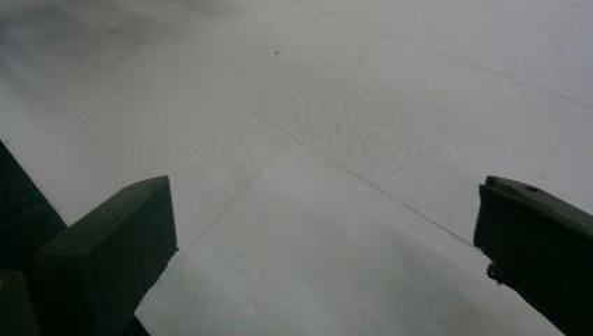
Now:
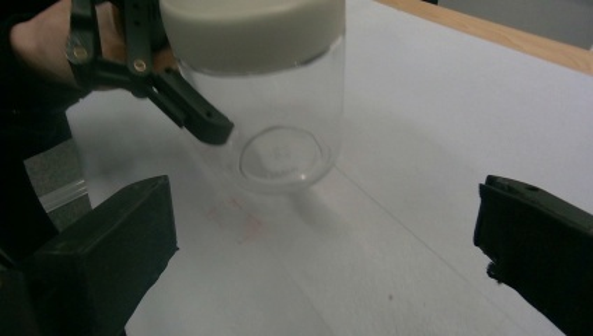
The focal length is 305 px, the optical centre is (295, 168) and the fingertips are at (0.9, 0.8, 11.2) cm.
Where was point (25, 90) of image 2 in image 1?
out of view
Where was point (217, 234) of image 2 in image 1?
[98, 59]
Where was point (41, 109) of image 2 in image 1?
out of view
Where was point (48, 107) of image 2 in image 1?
out of view
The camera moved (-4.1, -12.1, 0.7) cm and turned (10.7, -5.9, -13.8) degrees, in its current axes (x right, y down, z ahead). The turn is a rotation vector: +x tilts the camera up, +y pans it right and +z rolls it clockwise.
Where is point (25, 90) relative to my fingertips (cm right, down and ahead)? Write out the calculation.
In image 1: out of view, so can't triangulate
Estimated depth ≈ 22.5 cm
Right of the camera ≈ -20.1 cm
Down from the camera ≈ -5.9 cm
Offset = (right, down, depth) − fingertips = (-20.1, -5.9, 22.5) − (0.9, 0.8, 11.2) = (-21.0, -6.7, 11.3) cm
Would the fingertips close on that exact spot? no
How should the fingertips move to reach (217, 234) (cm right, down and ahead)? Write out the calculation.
In image 1: (98, 59)
Lens distortion: small
Without the rotation = (98, 59) rotated by (-10.7, 5.9, 13.8) degrees = (170, 88)
Shift in y = 88 − 234 = -146 px
Pixels from centre = 88 − 168 = -80 px
Depth = (focal length × move down − pixels from centre × move ahead) / shift = (305 × (-12.1) − (-80) × 0.7) / (-146) = (-3690.5 − (-56)) / (-146) = -3634.5 / (-146) = 24.9 cm
Right of the camera = (x − centre x) × depth / focal length = (217 − 295) × 24.9 / 305 = -6.4 cm
Down from the camera = (y − centre y) × depth / focal length = (234 − 168) × 24.9 / 305 = 5.4 cm
Offset = (right, down, depth) − fingertips = (-6.4, 5.4, 24.9) − (0.9, 0.8, 11.2) = (-7.3, 4.6, 13.7) cm
Would the fingertips close on that exact spot? no
